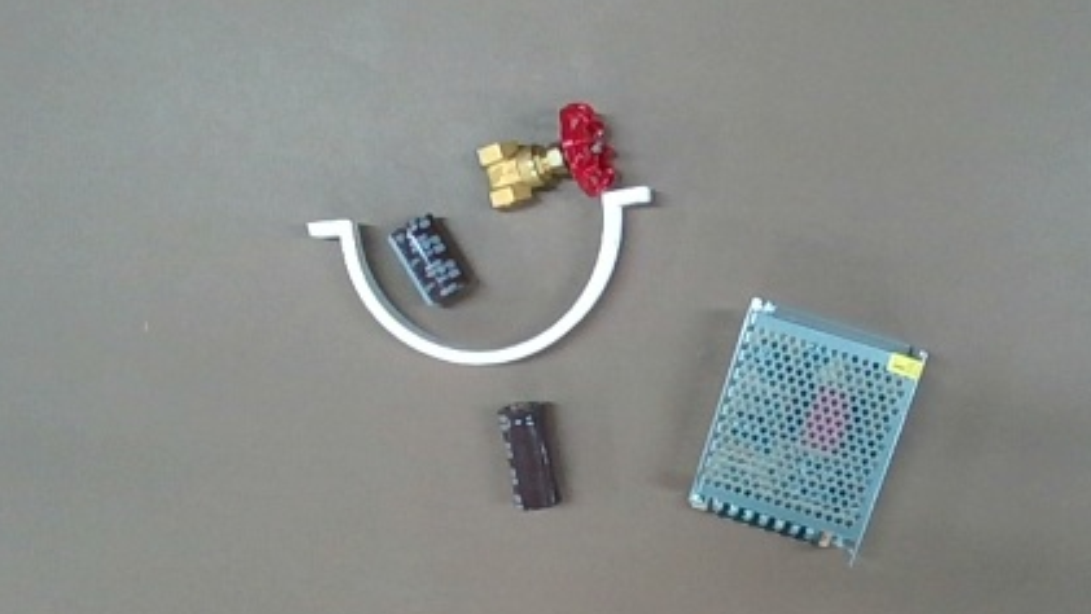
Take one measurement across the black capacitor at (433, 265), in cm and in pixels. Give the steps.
True size: about 5.0 cm
Opposite edges: (409, 222), (453, 298)
Size in pixels = sqrt((453 - 409)^2 + (298 - 222)^2) = 88 px
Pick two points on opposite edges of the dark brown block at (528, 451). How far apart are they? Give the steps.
True size: about 6.5 cm
Opposite edges: (521, 401), (538, 509)
Size in pixels = sqrt((538 - 521)^2 + (509 - 401)^2) = 109 px
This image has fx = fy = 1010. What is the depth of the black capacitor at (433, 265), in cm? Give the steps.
Distance from the camera = focal length * true size / size in pixels = 1010 * 5.0 / 88 = 57.4 cm
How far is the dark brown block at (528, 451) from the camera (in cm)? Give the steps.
Distance from the camera = focal length * true size / size in pixels = 1010 * 6.5 / 109 = 60.2 cm
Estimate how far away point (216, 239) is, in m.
0.61
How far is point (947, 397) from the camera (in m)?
0.59
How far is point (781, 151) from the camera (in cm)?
57.4
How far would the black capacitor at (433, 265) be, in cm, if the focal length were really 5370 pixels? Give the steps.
Distance from the camera = focal length * true size / size in pixels = 5370 * 5.0 / 88 = 305.1 cm
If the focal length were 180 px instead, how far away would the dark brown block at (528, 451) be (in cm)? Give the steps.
Distance from the camera = focal length * true size / size in pixels = 180 * 6.5 / 109 = 10.7 cm
